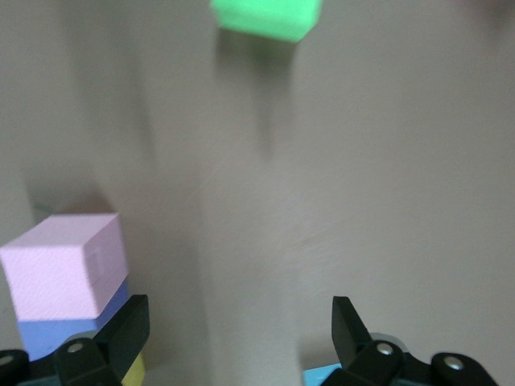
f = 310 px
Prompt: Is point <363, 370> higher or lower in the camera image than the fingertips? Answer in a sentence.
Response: Point <363, 370> is lower in the camera image.

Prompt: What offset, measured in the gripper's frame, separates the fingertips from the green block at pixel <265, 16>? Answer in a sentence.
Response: In gripper coordinates, the offset from the fingertips to the green block at pixel <265, 16> is 0.014 meters right, 0.164 meters up and 0.029 meters forward.

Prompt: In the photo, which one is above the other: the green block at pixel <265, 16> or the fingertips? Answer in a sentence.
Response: The green block at pixel <265, 16> appears above the fingertips in the photo.

